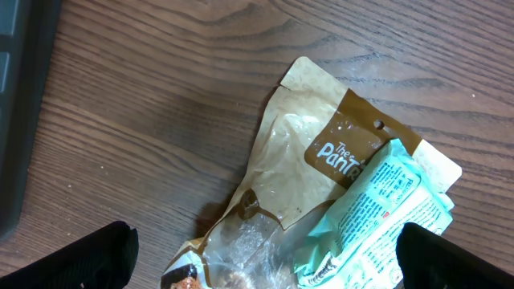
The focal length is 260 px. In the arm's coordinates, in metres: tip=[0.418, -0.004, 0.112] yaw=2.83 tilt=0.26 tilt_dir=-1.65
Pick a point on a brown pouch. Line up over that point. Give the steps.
Brown pouch: pixel (305, 168)
Going straight down, the gripper lands at: (264, 167)
Gap right in the image ≈ 0.029 m
Gap up in the image ≈ -0.001 m
Image right, in the arm's axes = (cos(yaw), sin(yaw)) = (cos(2.83), sin(2.83)) = (-0.952, 0.307)
Image up, in the arm's axes = (-sin(yaw), cos(yaw)) = (-0.307, -0.952)
Move = gap right × image right + gap up × image up = 0.029 × (-0.952, 0.307) + (-0.001) × (-0.307, -0.952) = (-0.027, 0.010) m
Target = tip + move = (0.418, -0.004) + (-0.027, 0.010) = (0.391, 0.006) m
Length of the move = √((-0.027)² + 0.010²) = 0.029 m
Already lined up (within 0.02 m)? 0.029 ≥ 0.02, so no
